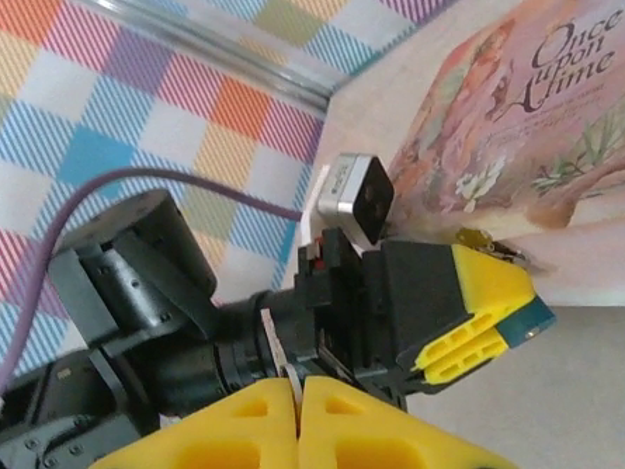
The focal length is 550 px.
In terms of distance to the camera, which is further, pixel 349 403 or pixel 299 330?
pixel 299 330

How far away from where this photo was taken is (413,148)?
14.49 inches

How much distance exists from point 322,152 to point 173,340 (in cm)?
56.9

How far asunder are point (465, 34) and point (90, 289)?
0.48 meters

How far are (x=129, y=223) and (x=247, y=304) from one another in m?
0.07

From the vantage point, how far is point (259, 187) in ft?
2.88

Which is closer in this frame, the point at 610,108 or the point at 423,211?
the point at 610,108

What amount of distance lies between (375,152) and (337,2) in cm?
22.1

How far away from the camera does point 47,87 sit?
751 millimetres

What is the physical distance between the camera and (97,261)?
0.835 feet

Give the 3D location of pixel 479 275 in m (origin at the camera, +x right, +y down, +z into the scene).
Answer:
(0.074, 0.018, 0.248)

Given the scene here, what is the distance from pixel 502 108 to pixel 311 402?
0.834ft

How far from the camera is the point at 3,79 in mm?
727

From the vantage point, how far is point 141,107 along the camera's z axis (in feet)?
2.65

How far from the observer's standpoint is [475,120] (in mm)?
315

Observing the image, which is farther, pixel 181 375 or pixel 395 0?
pixel 395 0

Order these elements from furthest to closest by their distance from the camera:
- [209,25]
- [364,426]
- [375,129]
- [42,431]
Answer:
[209,25]
[375,129]
[42,431]
[364,426]

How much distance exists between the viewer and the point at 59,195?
73.9 centimetres

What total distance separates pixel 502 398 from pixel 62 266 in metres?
0.29

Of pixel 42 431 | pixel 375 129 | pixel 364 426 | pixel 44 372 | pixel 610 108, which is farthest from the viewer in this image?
pixel 375 129

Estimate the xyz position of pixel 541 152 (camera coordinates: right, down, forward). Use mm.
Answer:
(101, -36, 245)

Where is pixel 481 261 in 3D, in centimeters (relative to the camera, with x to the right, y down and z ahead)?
(7.6, 1.2, 25.4)

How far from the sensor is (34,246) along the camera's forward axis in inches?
28.12
